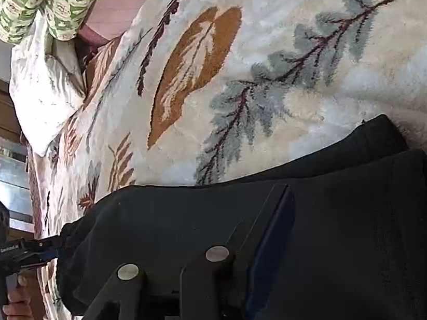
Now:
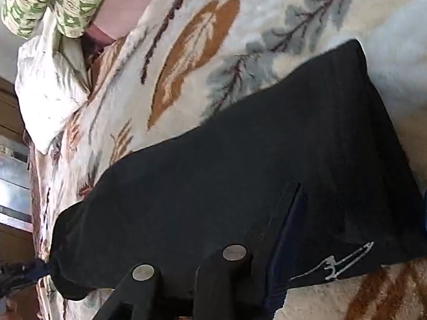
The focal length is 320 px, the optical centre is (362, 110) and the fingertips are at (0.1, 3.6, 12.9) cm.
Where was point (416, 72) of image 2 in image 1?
out of view
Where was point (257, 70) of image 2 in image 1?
[266, 102]
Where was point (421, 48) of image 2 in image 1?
out of view
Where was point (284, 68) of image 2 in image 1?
[297, 103]
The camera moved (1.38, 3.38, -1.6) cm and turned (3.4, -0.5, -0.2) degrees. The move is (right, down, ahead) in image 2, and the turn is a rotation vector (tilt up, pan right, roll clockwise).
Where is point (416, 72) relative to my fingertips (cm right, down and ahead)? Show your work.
Same point in image 1: out of view, so can't triangulate
Depth by eye ~ 16.0 cm
Right of the camera = (x - centre x) * depth / focal length = (416 - 362) * 16.0 / 320 = 2.7 cm
Down from the camera = (y - centre y) * depth / focal length = (72 - 110) * 16.0 / 320 = -1.9 cm
From the fingertips = (right, down, depth) - fingertips = (2.7, -1.9, 16.0) - (0.1, 3.6, 12.9) = (2.6, -5.5, 3.1) cm
Is that point where the fingertips would close? no
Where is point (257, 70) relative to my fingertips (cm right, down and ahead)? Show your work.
Same point in image 1: (266, 102)
Lens distortion: small
Without the rotation = (266, 102) rotated by (-3.4, 0.5, 0.2) degrees = (269, 121)
Shift in y = 121 - 70 = 51 px
Pixels from centre = 121 - 110 = 11 px
Depth = (focal length * move down - pixels from centre * move ahead) / shift = (320 * 3.38 - 11 * (-1.6)) / 51 = (1081.6 - (-17.6)) / 51 = 1099.2 / 51 = 21.6 cm
Right of the camera ~ -7.4 cm
Down from the camera ~ -2.8 cm
From the fingertips = (right, down, depth) - fingertips = (-7.4, -2.8, 21.6) - (0.1, 3.6, 12.9) = (-7.5, -6.4, 8.7) cm
Is that point where the fingertips would close? no
